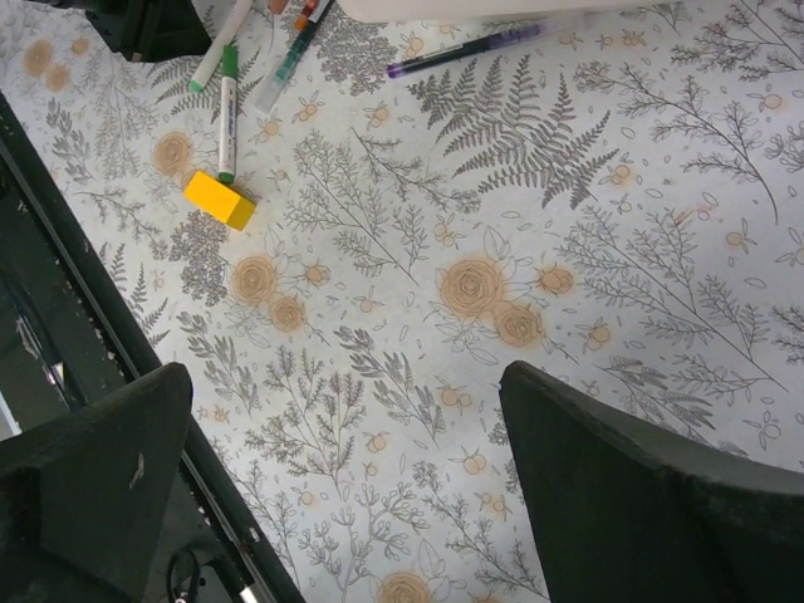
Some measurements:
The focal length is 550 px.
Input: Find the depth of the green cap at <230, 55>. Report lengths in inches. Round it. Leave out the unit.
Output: 18
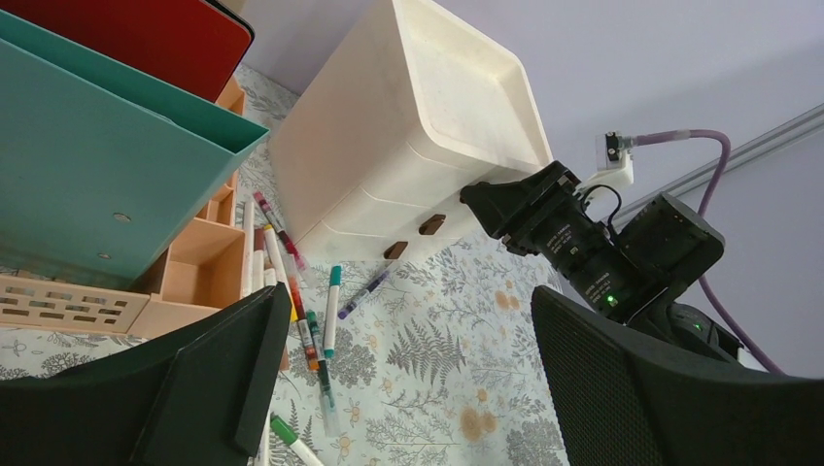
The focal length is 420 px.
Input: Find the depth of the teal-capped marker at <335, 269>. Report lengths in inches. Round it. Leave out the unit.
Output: 22
